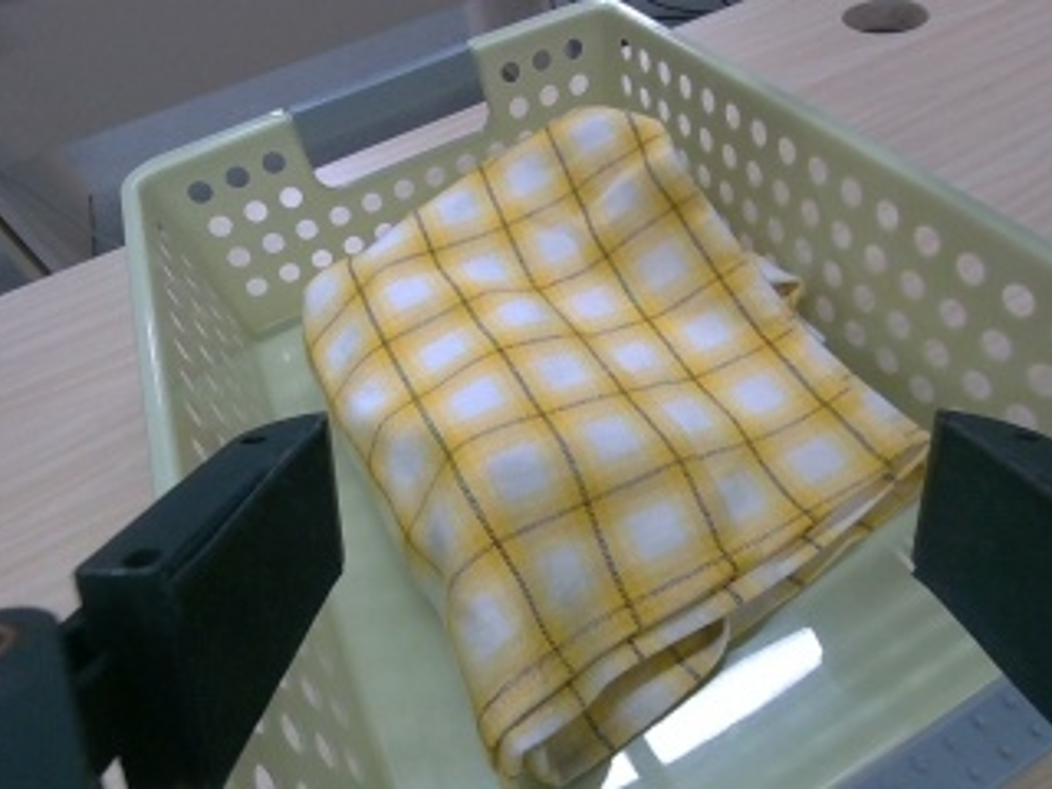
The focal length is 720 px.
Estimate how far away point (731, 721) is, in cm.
18.7
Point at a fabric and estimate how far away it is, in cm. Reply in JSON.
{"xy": [626, 448], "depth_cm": 20.1}
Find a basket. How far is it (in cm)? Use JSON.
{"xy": [964, 317], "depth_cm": 19.5}
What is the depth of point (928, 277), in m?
0.201
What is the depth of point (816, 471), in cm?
21.4
